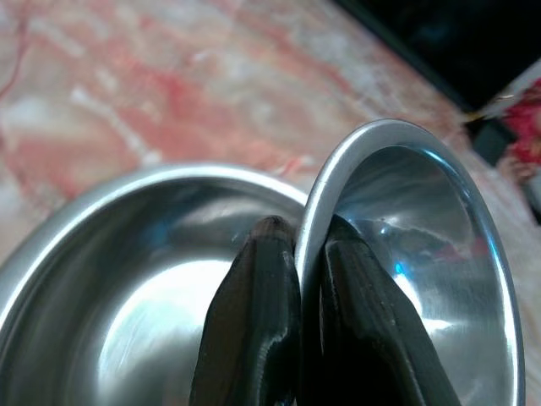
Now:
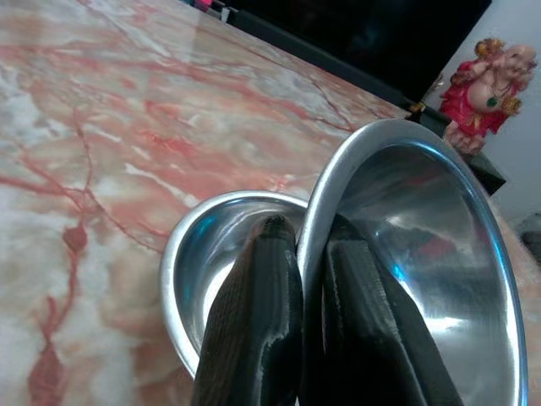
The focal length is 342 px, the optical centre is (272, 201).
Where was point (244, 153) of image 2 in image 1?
[255, 115]
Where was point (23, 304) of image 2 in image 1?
out of view
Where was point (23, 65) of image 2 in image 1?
out of view
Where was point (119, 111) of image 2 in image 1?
[99, 18]
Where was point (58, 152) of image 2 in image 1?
out of view
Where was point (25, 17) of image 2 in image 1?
out of view
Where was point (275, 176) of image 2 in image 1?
[285, 154]
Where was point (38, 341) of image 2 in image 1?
out of view
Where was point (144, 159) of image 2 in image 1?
[107, 88]
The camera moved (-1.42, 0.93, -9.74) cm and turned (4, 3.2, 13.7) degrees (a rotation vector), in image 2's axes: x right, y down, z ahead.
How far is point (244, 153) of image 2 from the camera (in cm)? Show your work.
In image 1: (255, 115)
Lens distortion: small
Corrected for the turn = (255, 115) rotated by (-4, -3.2, -13.7) degrees = (219, 148)
Parallax in x = 219 - 244 = -25 px
Pixels from centre = 219 - 272 = -53 px
Depth = (focal length * move right - pixels from centre * move ahead) / parallax = (342 * (-1.42) - (-53) * (-9.74)) / (-25) = (-485.64 - 516.22) / (-25) = -1001.86 / (-25) = 40.1 cm
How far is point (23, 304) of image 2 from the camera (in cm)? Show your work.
In image 1: out of view, so can't triangulate
Depth ~ 18.6 cm
